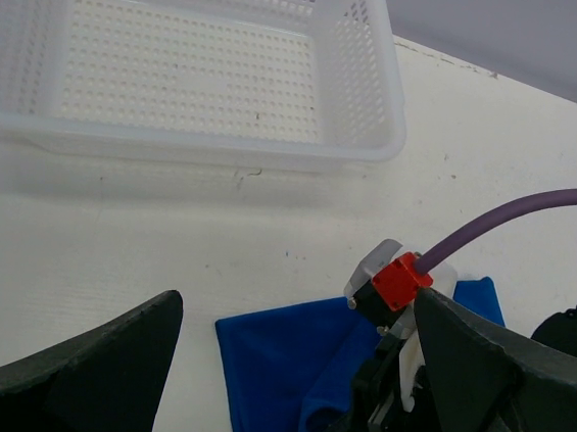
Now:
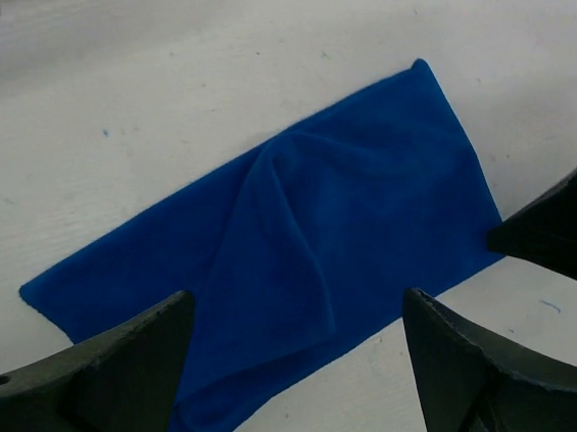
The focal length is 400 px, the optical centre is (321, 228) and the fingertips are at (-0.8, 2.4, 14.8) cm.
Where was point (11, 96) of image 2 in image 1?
[247, 215]
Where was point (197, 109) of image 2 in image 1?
[342, 260]
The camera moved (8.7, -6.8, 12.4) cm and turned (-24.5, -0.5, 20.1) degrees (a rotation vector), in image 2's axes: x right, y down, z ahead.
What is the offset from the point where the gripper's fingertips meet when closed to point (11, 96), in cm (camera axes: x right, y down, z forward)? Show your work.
Match in image 1: (247, 215)
Lens distortion: small
With the camera's turn undone = (247, 215) rotated by (24.5, 0.5, -20.1) degrees = (212, 64)
Shift in x = 212 - 11 = 201 px
Pixels from centre = 212 - 321 = -109 px
Depth = (focal length × move right - pixels from centre × move ahead) / shift = (400 × 8.7 - (-109) × 12.4) / 201 = (3480 - (-1351.6)) / 201 = 4831.6 / 201 = 24.0 cm
Right of the camera ≈ -18.9 cm
Down from the camera ≈ -8.0 cm
Offset = (right, down, depth) - fingertips = (-18.9, -8.0, 24.0) - (-0.8, 2.4, 14.8) = (-18.1, -10.4, 9.2) cm
Is that point where the fingertips would close? no
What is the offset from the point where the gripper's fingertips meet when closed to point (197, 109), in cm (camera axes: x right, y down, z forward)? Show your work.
Match in image 1: (342, 260)
Lens distortion: small
With the camera's turn undone = (342, 260) rotated by (24.5, 0.5, -20.1) degrees = (326, 76)
Shift in x = 326 - 197 = 129 px
Pixels from centre = 326 - 321 = 5 px
Depth = (focal length × move right - pixels from centre × move ahead) / shift = (400 × 8.7 - 5 × 12.4) / 129 = (3480 - 62) / 129 = 3418 / 129 = 26.5 cm
Right of the camera = (x - centre x) × depth / focal length = (197 - 321) × 26.5 / 400 = -8.2 cm
Down from the camera = (y - centre y) × depth / focal length = (109 - 228) × 26.5 / 400 = -7.9 cm
Offset = (right, down, depth) - fingertips = (-8.2, -7.9, 26.5) - (-0.8, 2.4, 14.8) = (-7.4, -10.3, 11.7) cm
Is that point where the fingertips would close? no
